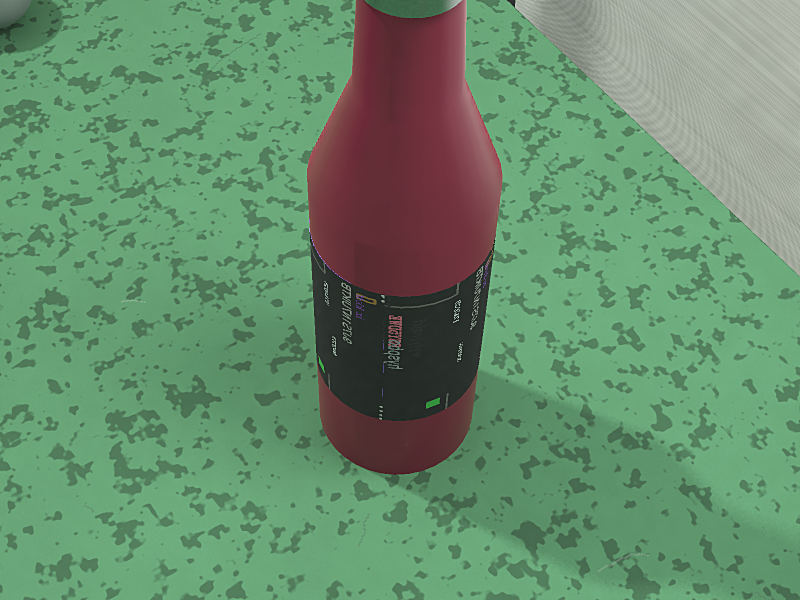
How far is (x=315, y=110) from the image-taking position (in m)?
0.604

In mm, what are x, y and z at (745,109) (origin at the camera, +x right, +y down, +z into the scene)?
(268, -148, 1013)

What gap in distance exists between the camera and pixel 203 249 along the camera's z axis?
555 mm

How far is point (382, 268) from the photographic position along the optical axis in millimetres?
391

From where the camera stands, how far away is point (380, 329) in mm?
417

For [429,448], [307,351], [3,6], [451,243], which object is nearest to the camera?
[451,243]

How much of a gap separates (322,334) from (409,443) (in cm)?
5.9

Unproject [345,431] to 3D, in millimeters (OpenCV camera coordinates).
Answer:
(-20, 48, 481)

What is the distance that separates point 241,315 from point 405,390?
11.5 cm

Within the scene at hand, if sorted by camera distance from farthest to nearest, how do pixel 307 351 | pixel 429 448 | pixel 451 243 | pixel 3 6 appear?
1. pixel 3 6
2. pixel 307 351
3. pixel 429 448
4. pixel 451 243

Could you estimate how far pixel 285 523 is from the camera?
18.96 inches

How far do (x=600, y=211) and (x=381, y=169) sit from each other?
0.736ft

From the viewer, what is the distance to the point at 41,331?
52.9cm

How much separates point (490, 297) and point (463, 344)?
4.25 inches

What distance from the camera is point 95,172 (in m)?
0.579

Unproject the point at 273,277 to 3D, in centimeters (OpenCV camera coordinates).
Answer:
(-5.3, -0.9, 54.7)

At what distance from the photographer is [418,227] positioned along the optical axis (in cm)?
37.8

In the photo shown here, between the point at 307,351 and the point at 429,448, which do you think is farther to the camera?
the point at 307,351

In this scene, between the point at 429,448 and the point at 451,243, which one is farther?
the point at 429,448

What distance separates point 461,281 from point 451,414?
0.270ft

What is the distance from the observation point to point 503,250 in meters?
0.558

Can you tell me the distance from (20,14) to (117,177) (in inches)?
4.18
